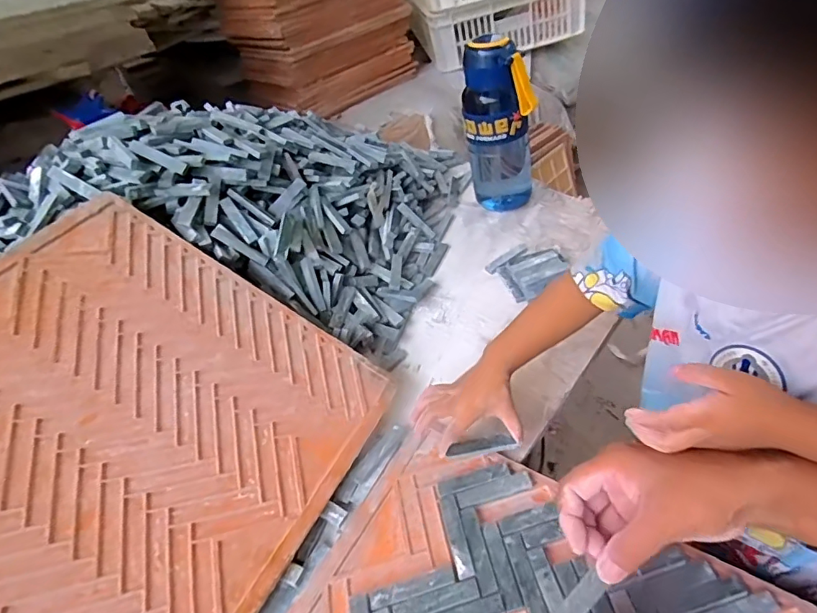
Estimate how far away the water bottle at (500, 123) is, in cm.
70.3
